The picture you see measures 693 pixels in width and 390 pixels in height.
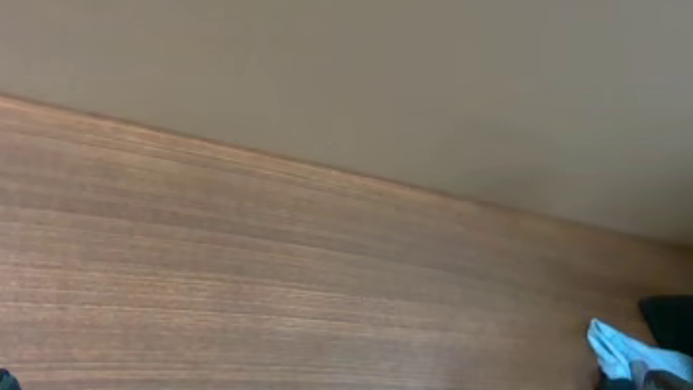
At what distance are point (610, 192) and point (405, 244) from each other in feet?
0.909

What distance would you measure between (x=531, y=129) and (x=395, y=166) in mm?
136

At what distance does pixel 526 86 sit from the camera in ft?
1.805

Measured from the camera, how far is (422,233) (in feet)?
2.102

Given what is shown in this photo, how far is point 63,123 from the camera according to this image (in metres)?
0.493

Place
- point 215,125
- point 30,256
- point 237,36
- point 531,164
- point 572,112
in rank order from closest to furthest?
point 30,256 < point 237,36 < point 215,125 < point 572,112 < point 531,164

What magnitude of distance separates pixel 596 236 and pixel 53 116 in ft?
2.100

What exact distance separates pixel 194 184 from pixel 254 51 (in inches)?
4.95

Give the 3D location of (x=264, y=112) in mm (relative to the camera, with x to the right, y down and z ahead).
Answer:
(-70, -71, 537)

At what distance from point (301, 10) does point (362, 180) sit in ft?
0.750

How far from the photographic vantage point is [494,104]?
0.565 meters

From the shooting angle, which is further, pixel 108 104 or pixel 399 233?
pixel 399 233

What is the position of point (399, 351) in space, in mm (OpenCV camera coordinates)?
(44, 133, 541)

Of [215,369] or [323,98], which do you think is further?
[323,98]

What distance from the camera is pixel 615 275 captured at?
778 millimetres

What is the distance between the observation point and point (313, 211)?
1.900 ft

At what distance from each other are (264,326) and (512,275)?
306mm

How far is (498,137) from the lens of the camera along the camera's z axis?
2.007ft

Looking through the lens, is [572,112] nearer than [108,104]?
No

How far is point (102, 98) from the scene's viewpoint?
0.498m

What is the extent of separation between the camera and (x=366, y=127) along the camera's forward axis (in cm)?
57.4

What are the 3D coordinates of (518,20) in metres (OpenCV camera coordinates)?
(0.130, -0.132, 0.478)

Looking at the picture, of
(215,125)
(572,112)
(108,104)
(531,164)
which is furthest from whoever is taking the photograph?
(531,164)
